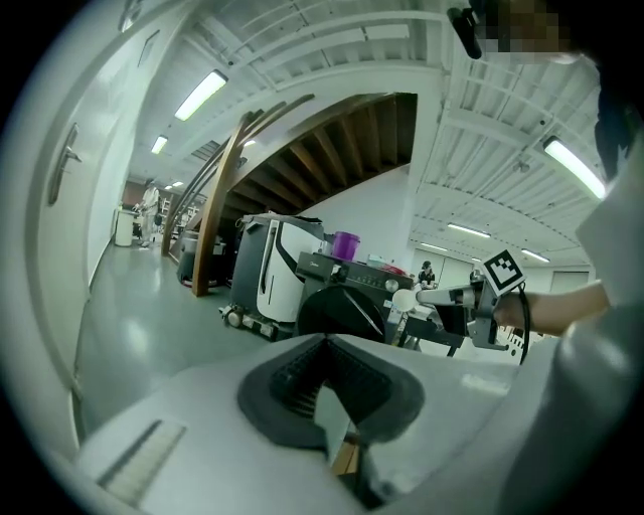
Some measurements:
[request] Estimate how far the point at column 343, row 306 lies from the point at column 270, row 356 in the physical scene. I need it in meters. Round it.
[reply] Roughly 0.7 m.
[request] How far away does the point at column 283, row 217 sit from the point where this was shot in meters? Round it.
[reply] Roughly 1.2 m.
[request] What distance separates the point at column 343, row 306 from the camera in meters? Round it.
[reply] Roughly 0.8 m.
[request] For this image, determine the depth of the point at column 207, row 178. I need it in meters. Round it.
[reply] Roughly 1.6 m.
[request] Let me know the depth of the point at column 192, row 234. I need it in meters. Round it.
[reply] Roughly 1.5 m.
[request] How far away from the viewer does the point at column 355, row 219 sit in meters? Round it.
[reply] Roughly 2.2 m.
